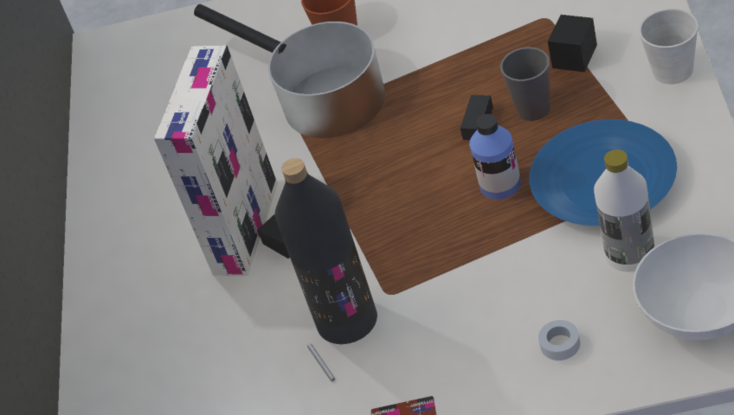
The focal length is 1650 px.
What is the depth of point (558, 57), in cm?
255.0
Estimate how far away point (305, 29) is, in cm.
262.2
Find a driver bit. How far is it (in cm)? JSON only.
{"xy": [321, 362], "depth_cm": 225.9}
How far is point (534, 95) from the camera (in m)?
2.46
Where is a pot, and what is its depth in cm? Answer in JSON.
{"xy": [318, 71], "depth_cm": 268.1}
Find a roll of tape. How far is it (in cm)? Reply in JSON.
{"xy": [563, 348], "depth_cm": 217.1}
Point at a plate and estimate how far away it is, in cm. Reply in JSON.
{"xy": [583, 163], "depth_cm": 241.3}
